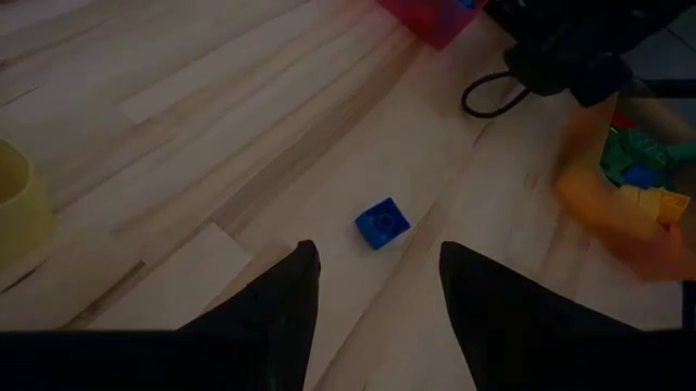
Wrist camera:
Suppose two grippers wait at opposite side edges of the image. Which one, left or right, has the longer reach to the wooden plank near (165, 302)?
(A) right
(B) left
A
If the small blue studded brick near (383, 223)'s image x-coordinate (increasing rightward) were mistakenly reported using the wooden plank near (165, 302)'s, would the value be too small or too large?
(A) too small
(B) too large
A
